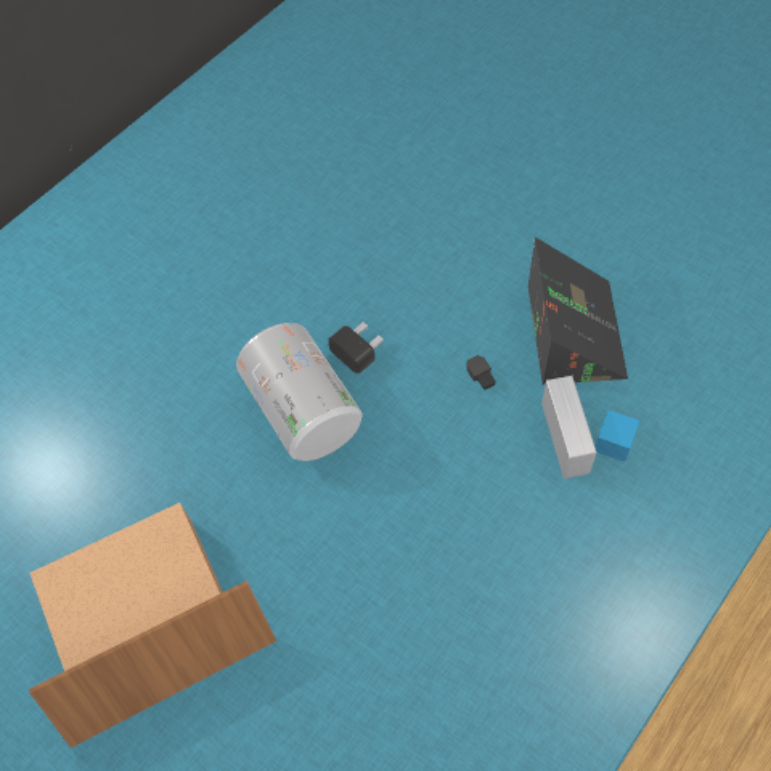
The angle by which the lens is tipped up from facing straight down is 28 deg.
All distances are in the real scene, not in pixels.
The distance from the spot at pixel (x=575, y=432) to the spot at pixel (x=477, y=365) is 12.8 centimeters.
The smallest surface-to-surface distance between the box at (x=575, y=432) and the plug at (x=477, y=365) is 4.8 centimeters.
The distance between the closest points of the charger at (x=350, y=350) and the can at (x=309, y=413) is 1.8 centimeters.
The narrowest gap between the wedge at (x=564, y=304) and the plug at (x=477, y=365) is 4.6 centimeters.
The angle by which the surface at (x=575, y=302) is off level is 45 deg.
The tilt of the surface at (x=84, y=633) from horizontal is 0 deg.
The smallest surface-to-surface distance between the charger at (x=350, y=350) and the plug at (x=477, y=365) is 8.4 centimeters.
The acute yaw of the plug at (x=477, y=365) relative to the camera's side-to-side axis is 63 deg.
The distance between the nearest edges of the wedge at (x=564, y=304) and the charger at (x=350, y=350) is 15.1 centimeters.
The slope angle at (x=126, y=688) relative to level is 60 deg.
